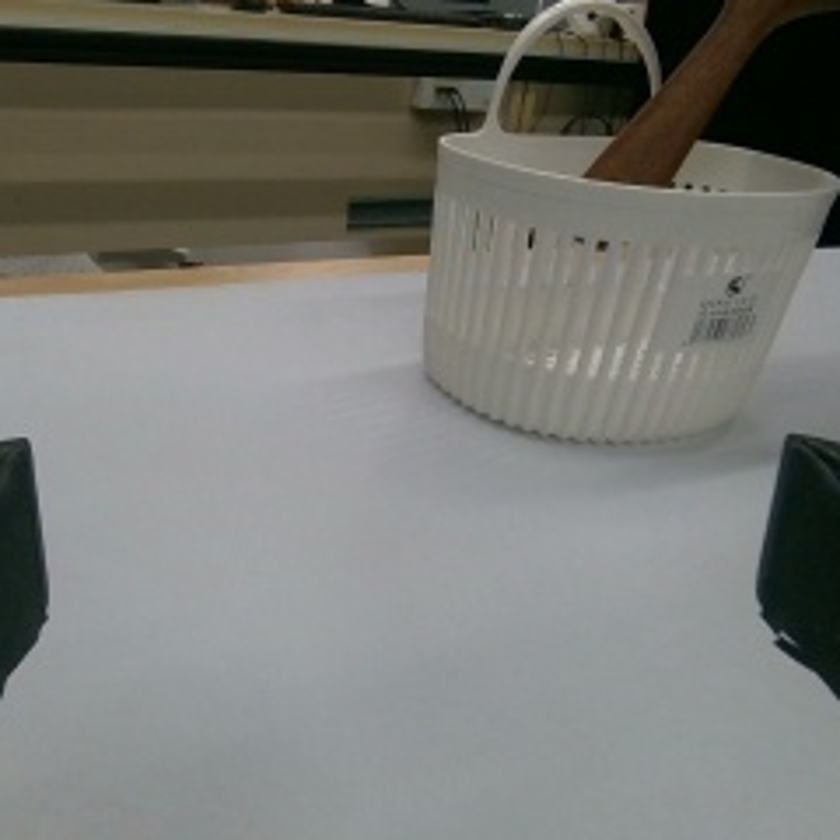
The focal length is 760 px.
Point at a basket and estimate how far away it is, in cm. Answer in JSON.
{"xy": [610, 288], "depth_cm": 26.7}
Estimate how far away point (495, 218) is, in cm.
27.7
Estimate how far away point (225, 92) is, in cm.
137.1
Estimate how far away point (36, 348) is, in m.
0.349
